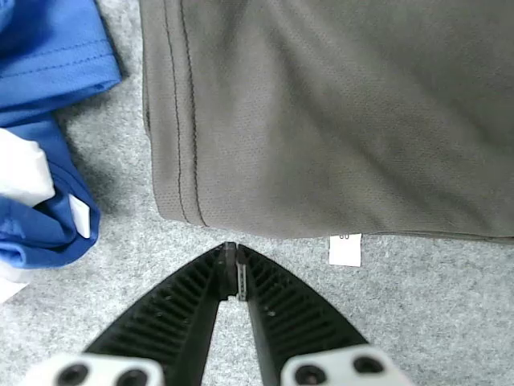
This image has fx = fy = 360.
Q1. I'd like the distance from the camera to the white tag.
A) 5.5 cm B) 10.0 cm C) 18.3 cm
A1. C

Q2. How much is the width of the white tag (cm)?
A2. 1.6 cm

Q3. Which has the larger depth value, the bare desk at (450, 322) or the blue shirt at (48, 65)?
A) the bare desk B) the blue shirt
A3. A

